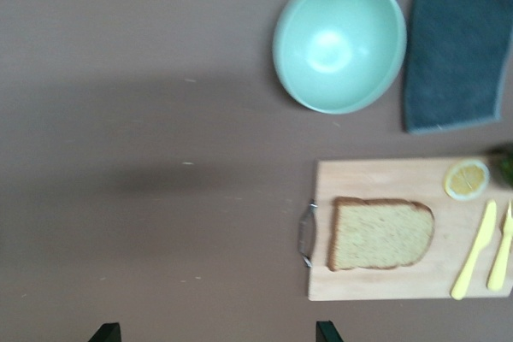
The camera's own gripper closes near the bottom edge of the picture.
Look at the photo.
Quick one: lateral offset from the jaws to the bread slice? A rough figure will do.
right by 23 centimeters
Give me the in-plane correction for aiming the gripper at the cutting board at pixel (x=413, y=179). A rough figure will do.
right by 25 centimeters and up by 6 centimeters
Approach-axis distance from fingertips to the cutting board, please. A rough figure will do.
30 centimeters
